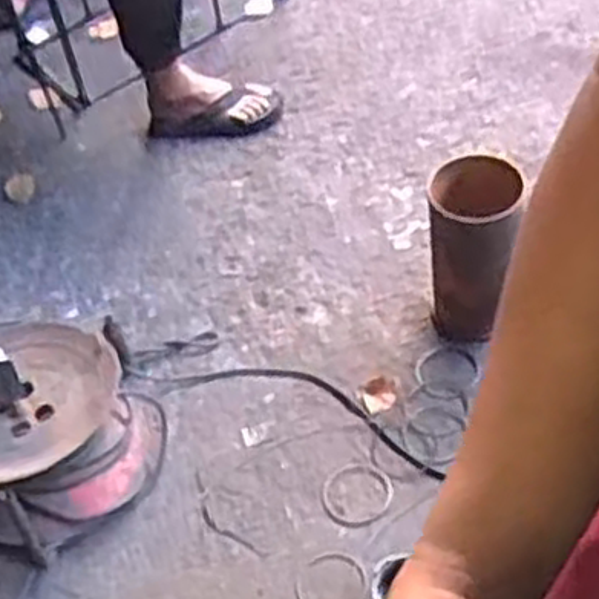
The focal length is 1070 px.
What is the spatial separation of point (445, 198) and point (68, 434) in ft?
2.078

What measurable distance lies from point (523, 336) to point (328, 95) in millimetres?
1740

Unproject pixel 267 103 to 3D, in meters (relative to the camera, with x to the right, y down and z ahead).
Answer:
(-0.061, -0.376, 2.115)

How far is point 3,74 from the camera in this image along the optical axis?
90.69 inches

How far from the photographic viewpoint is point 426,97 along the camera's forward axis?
2089 mm

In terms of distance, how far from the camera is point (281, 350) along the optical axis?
1747 mm

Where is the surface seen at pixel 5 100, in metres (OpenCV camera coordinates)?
(-0.601, -0.404, 2.265)

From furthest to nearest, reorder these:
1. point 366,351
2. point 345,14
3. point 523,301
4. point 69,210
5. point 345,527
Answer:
point 345,14 → point 69,210 → point 366,351 → point 345,527 → point 523,301

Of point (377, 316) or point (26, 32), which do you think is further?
point (26, 32)

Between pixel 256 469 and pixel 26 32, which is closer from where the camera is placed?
pixel 256 469

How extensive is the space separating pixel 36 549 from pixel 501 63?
1.276m

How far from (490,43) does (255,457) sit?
1023mm

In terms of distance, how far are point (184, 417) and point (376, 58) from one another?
0.900 meters

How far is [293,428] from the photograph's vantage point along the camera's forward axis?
1.636 meters

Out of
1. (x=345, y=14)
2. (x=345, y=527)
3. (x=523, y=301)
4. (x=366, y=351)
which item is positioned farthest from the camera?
(x=345, y=14)

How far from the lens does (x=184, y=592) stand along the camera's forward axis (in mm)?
1479

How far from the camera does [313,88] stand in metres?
2.151

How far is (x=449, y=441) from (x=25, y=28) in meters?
1.377

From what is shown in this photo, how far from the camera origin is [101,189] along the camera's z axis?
2.048 meters

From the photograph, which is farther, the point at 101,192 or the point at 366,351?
the point at 101,192

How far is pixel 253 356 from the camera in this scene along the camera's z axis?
1741 mm

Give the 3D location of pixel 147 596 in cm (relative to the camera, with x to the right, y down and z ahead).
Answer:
(-21.3, 41.7, 147.8)

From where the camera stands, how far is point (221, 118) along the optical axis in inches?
82.54
